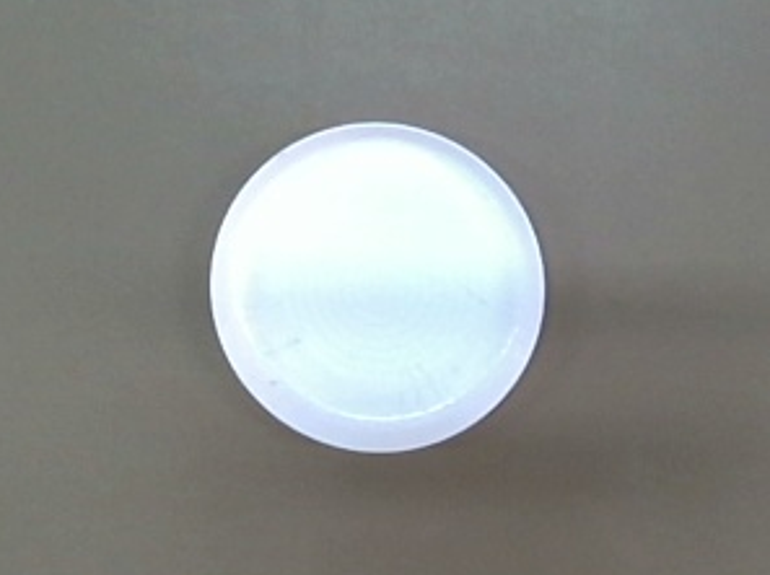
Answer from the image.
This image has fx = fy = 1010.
the pink plate_width - 18.7 cm.
estimated depth of the pink plate - 57.0 cm.
